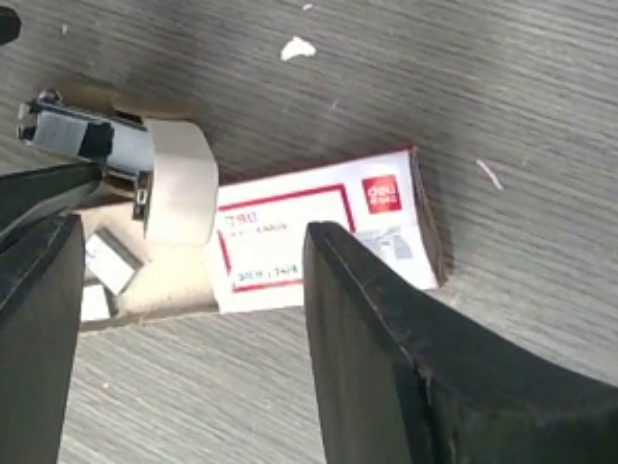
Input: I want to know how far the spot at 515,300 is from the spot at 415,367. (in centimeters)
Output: 15.8 centimeters
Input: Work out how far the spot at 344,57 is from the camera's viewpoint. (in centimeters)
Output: 23.5 centimeters
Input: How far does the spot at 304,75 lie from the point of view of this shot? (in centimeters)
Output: 24.0 centimeters
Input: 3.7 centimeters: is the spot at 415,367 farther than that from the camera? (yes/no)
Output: Yes
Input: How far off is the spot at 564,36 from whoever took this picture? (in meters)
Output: 0.216 meters
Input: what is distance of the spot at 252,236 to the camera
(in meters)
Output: 0.244 meters
